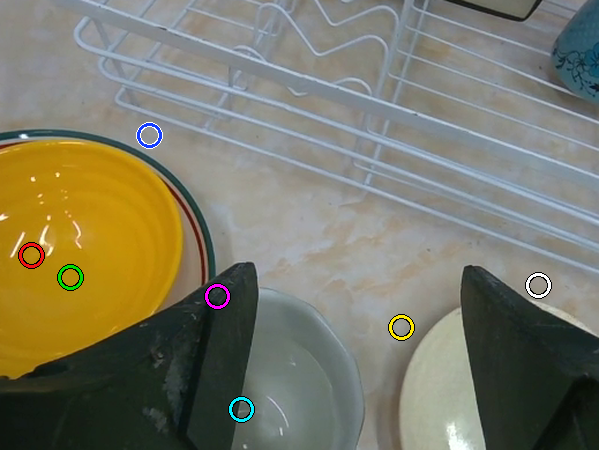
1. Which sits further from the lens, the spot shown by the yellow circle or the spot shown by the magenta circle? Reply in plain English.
the spot shown by the yellow circle
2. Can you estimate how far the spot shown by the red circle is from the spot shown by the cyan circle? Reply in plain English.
They're about 13.2 cm apart.
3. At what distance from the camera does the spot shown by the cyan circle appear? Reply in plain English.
Roughly 26.8 cm from the viewpoint.
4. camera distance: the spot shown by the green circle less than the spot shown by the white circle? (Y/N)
Y
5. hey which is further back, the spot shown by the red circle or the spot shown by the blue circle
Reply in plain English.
The spot shown by the blue circle is deeper.
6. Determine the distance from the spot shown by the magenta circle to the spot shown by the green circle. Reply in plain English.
I'd say 17.5 cm.
